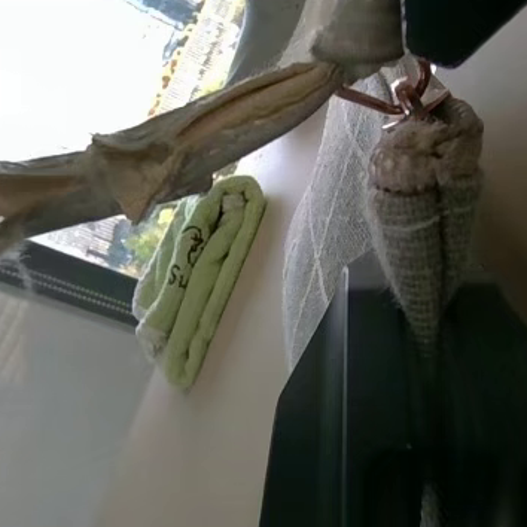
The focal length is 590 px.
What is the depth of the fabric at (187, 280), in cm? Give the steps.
Physical span ~ 13.5 cm
Edges: (155, 360), (230, 177)
Span in pixels = sqrt((230 - 155)**2 + (360 - 177)**2) = 198 px
Depth = focal length * physical span / span in pixels = 590 * 13.5 / 198 = 40.2 cm
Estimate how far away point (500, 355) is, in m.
0.066
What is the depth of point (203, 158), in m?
0.083
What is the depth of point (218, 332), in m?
0.390
